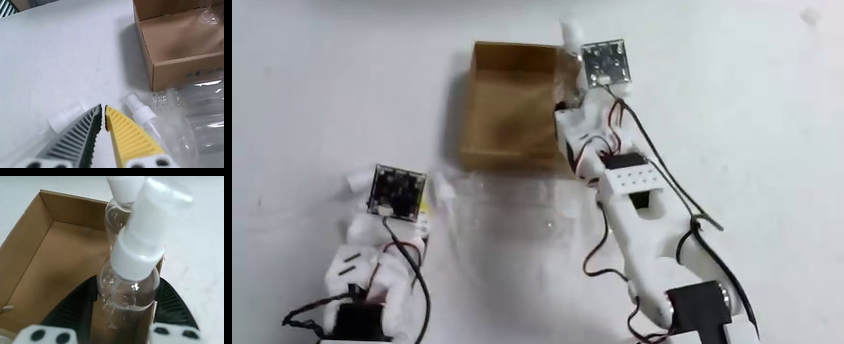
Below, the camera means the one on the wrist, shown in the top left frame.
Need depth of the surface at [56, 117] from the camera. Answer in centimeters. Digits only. 19.6
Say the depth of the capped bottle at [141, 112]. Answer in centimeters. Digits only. 16.5
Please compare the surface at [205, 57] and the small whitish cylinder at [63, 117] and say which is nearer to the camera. surface at [205, 57]
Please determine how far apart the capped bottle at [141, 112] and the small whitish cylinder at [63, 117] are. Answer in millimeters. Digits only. 93
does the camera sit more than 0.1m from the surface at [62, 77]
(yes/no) Yes.
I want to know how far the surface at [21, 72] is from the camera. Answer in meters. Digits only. 0.256
